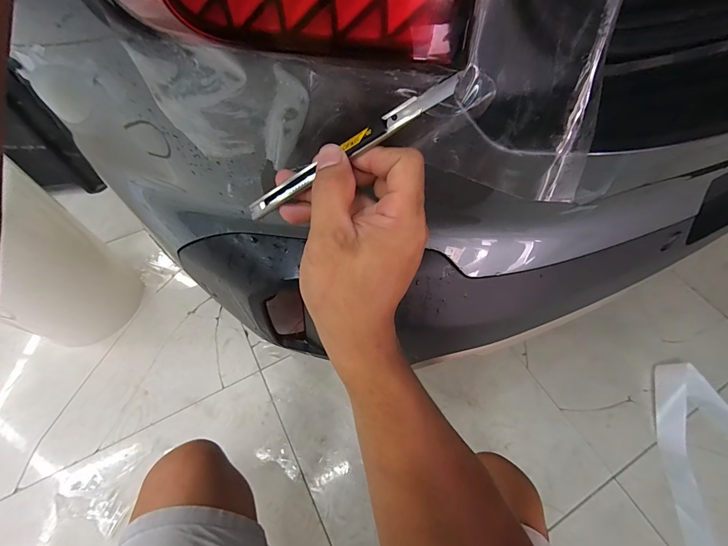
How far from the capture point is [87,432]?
0.812m

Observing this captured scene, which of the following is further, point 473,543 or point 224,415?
point 224,415

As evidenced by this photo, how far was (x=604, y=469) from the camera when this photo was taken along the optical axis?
2.535ft

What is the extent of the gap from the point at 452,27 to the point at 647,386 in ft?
3.406

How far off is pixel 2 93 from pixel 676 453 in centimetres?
115.6

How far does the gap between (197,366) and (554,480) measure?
87.2cm

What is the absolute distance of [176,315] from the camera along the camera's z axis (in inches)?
37.55

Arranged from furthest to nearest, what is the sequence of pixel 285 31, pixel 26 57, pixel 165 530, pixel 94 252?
1. pixel 94 252
2. pixel 165 530
3. pixel 26 57
4. pixel 285 31

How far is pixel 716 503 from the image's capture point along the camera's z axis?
31.80 inches

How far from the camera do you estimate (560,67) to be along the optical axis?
0.264 m

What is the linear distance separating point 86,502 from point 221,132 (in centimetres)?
90.9

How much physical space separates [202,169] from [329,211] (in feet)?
0.492

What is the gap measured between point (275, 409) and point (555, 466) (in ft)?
2.116

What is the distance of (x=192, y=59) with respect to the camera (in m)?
0.182

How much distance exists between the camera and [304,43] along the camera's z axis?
0.160 meters

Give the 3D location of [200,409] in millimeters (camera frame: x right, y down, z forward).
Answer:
(-388, 325, 836)

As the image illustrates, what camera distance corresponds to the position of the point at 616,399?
0.852 meters

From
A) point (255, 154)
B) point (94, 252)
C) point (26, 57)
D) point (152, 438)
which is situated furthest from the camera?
point (94, 252)

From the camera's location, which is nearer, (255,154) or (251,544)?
(255,154)

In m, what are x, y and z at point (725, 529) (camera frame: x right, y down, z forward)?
(0.799, 0.567, 0.777)

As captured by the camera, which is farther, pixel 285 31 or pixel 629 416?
pixel 629 416

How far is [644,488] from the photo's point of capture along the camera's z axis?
0.741 metres

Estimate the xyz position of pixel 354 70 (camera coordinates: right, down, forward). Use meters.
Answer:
(-0.005, -0.100, 0.174)
